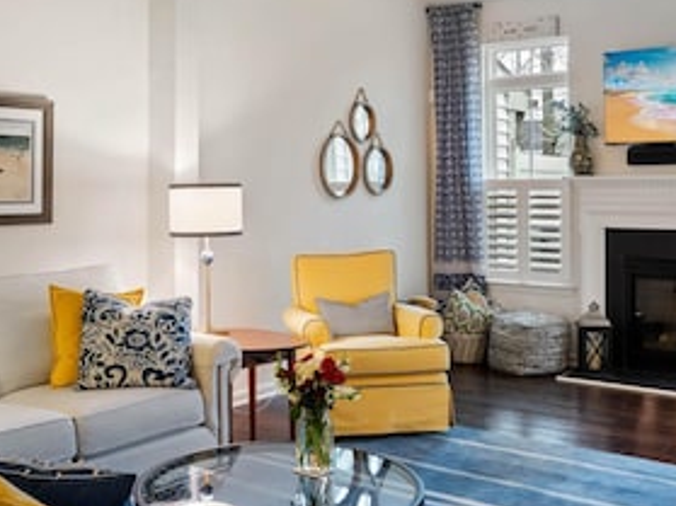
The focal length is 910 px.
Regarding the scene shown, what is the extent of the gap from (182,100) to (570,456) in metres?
2.72

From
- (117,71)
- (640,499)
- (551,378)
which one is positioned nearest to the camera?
(640,499)

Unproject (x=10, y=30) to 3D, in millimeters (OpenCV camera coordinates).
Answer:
(-1597, -1088, 4322)

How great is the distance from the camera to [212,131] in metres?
5.35

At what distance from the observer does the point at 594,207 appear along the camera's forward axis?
258 inches

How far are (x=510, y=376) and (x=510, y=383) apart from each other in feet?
0.74

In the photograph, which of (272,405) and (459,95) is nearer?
(272,405)

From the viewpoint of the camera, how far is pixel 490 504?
152 inches

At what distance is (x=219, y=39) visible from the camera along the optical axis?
17.6 ft

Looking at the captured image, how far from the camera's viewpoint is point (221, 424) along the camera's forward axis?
4135 millimetres

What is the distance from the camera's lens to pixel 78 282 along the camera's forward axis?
169 inches

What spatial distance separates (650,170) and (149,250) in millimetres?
3444

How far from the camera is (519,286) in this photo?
696 centimetres

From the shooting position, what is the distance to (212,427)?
410 centimetres

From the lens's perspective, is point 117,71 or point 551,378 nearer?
point 117,71

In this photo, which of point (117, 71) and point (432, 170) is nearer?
point (117, 71)

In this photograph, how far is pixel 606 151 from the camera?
6.52 meters

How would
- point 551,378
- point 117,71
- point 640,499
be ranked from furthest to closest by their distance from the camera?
point 551,378 > point 117,71 > point 640,499

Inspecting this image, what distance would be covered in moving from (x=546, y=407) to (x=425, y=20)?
3225 mm

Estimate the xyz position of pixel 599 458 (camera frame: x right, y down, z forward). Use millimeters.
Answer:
(1244, 975, 4526)

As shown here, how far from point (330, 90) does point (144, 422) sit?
10.3 feet

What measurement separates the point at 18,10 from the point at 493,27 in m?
3.83

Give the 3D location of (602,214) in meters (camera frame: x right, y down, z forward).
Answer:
(1.84, -0.28, 6.52)
